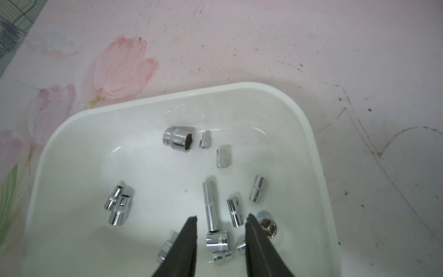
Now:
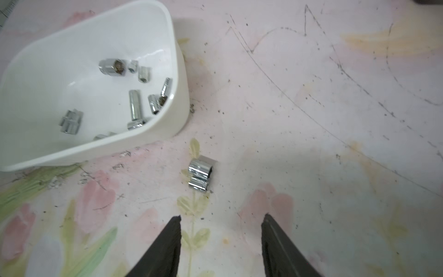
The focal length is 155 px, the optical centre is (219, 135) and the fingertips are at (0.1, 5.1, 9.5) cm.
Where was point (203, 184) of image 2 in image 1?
out of view
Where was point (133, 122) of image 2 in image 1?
[213, 239]
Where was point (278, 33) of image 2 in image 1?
[418, 134]
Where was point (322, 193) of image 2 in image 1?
out of view
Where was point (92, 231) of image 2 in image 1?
out of view
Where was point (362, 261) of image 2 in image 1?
out of view
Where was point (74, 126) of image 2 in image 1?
[124, 215]
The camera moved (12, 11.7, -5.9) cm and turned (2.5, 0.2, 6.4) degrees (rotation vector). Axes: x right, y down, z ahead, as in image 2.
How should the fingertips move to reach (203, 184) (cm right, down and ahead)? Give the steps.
Match in image 1: out of view, so can't triangulate
Estimated depth ≈ 17.6 cm
Right of the camera ≈ -1.8 cm
Down from the camera ≈ 5.1 cm
From the fingertips = (right, down, depth) - fingertips = (-1.8, 5.1, 17.6) - (0.1, 5.1, 9.5) = (-1.9, 0.0, 8.1) cm
Between the fingers? no
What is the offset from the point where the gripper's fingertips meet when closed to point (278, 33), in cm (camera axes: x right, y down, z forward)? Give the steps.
Match in image 1: (418, 134)
Lens distortion: small
Corrected for the turn = (418, 134) rotated by (-2.5, -0.2, -6.4) degrees = (415, 119)
Disparity in x = 415 - 278 = 137 px
Pixels from centre = 415 - 219 = 196 px
Depth = (focal length · move right - pixels from centre · move ahead) / disparity = (155 · 12 - 196 · (-5.9)) / 137 = (1860 - (-1156.4)) / 137 = 3016.4 / 137 = 22.0 cm
Right of the camera ≈ 8.4 cm
Down from the camera ≈ -13.5 cm
From the fingertips = (right, down, depth) - fingertips = (8.4, -13.5, 22.0) - (0.1, 5.1, 9.5) = (8.3, -18.6, 12.5) cm
Between the fingers? no
